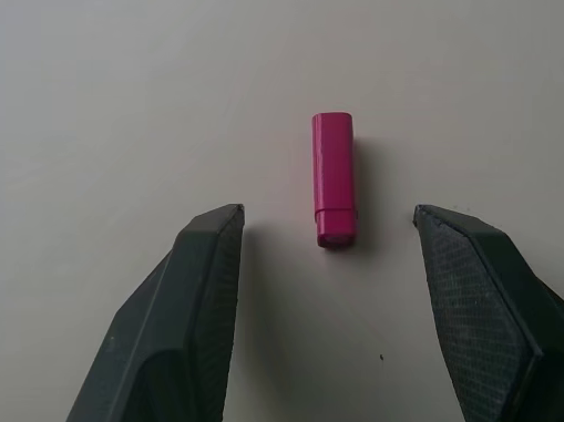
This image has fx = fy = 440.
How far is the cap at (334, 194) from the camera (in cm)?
10.4
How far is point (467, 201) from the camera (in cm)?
10.7
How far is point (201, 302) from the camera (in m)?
0.064
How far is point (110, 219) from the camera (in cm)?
10.9
